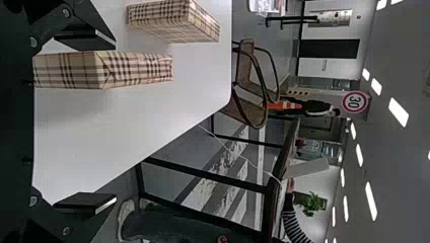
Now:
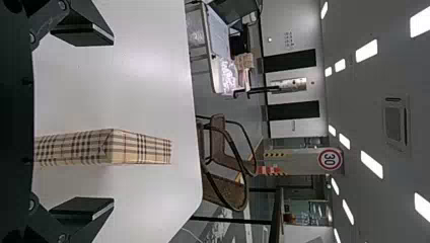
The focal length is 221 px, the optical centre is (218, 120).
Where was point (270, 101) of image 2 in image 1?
[304, 35]
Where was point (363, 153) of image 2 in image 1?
[393, 100]
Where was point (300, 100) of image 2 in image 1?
[339, 38]
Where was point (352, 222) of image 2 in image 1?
[360, 164]
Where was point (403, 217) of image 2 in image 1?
[412, 163]
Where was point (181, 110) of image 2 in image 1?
[220, 16]
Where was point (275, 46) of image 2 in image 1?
out of view
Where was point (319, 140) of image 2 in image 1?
[349, 83]
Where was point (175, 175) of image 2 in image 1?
[212, 72]
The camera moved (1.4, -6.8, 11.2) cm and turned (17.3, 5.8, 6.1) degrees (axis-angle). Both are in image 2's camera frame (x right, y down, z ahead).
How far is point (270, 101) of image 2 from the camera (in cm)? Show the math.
Match in image 1: (304, 35)
Lens distortion: small
Without the rotation = (304, 35) rotated by (-17.3, -5.8, -6.1) degrees = (269, 100)
Disparity in x = 269 - 270 = -1 px, too small to triangulate
Depth by eye ≈ 980.0 cm
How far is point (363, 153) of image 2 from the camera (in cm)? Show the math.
Match in image 1: (393, 100)
Lens distortion: small
Without the rotation = (393, 100) rotated by (-17.3, -5.8, -6.1) degrees = (361, 150)
Disparity in y = 150 - 153 = -3 px, too small to triangulate
Depth by eye ≈ 518.3 cm
